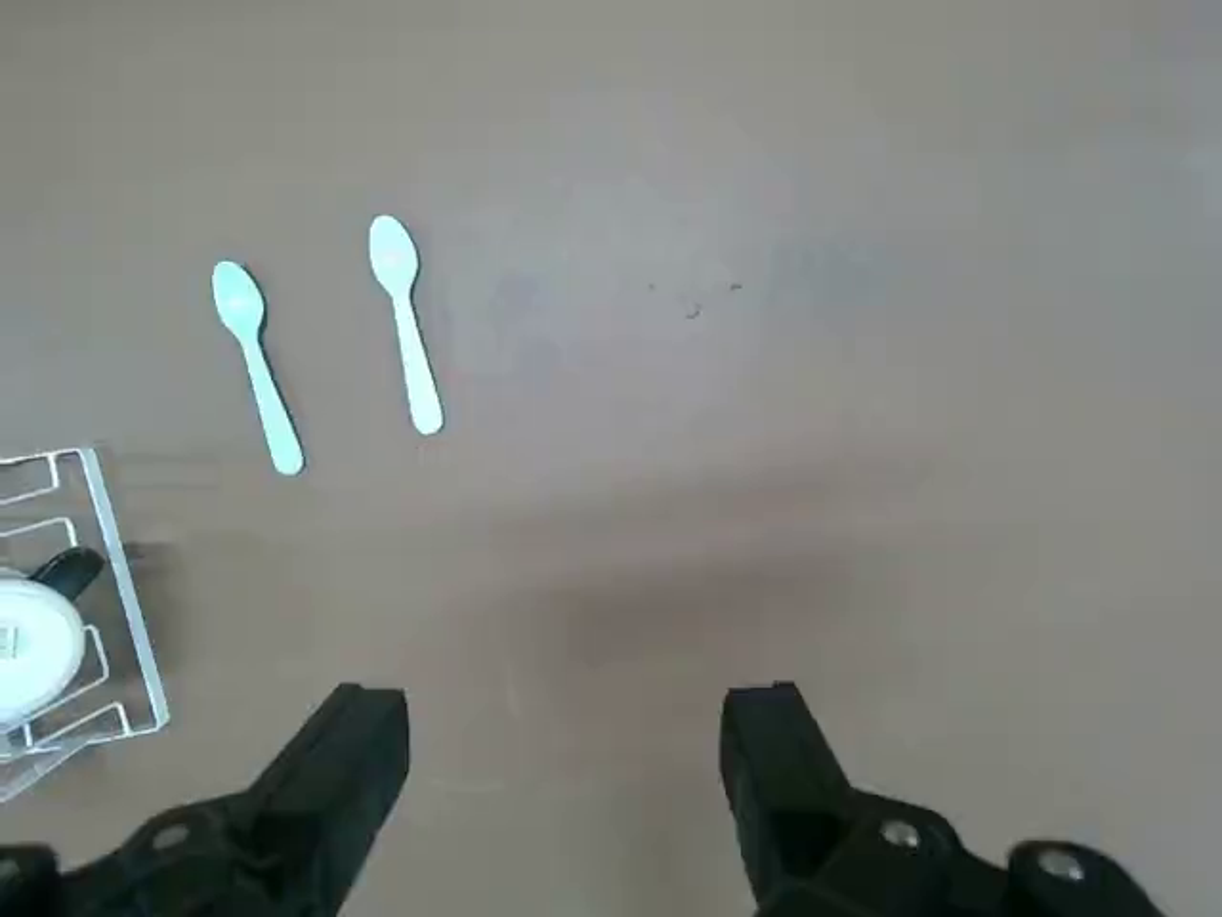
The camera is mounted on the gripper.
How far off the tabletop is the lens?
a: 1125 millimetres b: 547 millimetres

b

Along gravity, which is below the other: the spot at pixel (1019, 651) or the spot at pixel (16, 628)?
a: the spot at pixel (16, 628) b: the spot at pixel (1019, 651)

b

